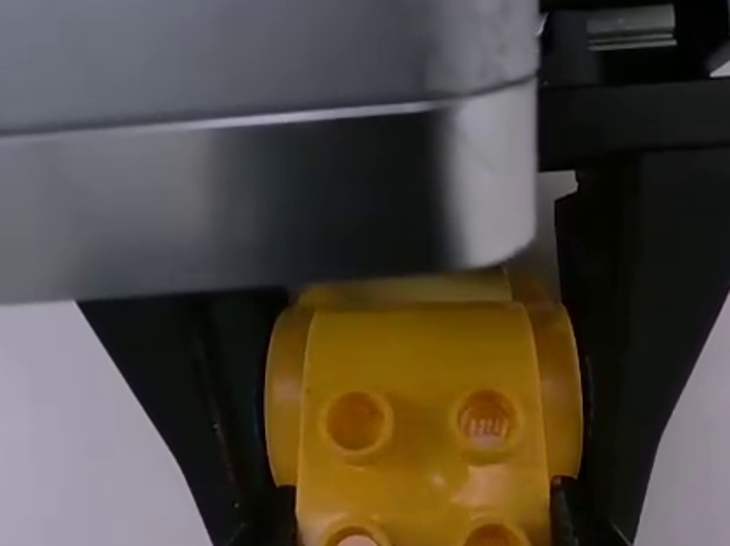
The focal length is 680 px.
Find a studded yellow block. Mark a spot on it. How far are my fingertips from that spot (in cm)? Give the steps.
Where the fingertips would meet: at (425, 522), depth ≈ 9.5 cm
Studded yellow block: at (423, 408), depth ≈ 8.9 cm
Ahead = object depth - fingertip depth = 8.9 - 9.5 = -0.6 cm
Right of the fingertips ≈ 0.0 cm
Down from the fingertips ≈ -1.7 cm
Distance = sqrt(ahead^2 + right^2 + down^2) = sqrt((-0.6)^2 + 0.0^2 + (-1.7)^2) = 1.8 cm
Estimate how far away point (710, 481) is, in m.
0.14
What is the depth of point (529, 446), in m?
0.09
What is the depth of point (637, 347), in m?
0.10
